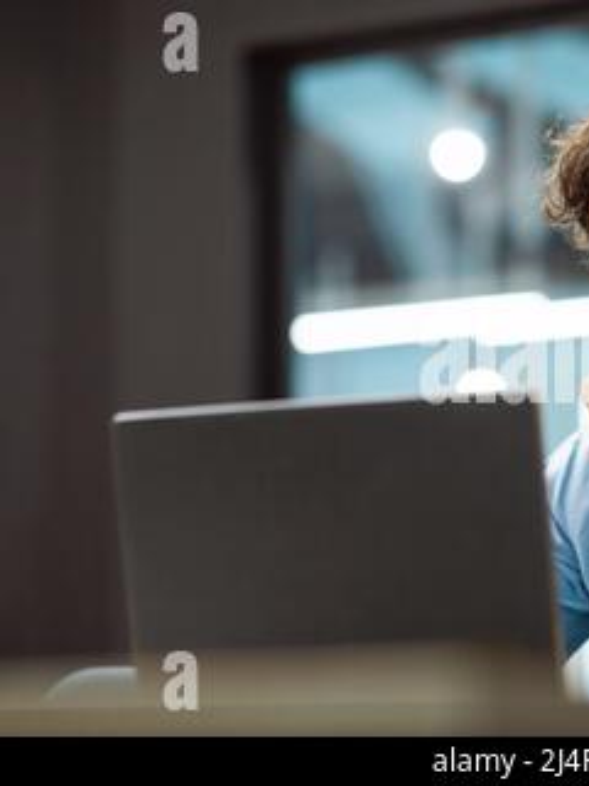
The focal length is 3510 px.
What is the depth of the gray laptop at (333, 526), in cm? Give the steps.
Opposite edges: (117, 526), (548, 526)
True size ≈ 30.4 cm
Size in the image = 548 − 117 = 431 px
Depth = focal length × true size ÷ size in the image = 3510 × 30.4 ÷ 431 = 247.6 cm
